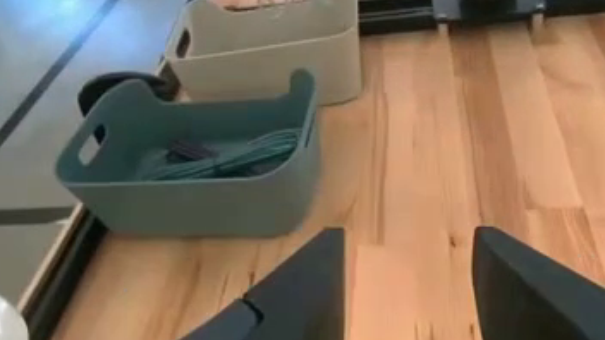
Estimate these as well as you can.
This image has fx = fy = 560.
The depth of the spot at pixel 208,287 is 44.7 centimeters.
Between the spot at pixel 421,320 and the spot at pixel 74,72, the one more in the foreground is the spot at pixel 421,320.
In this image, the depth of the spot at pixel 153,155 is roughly 56.7 centimeters.
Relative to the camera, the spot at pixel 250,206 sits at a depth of 43.6 centimeters.
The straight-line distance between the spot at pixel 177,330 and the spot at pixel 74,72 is 243.2 centimeters.
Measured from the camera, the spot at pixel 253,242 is 47.0 centimeters away.
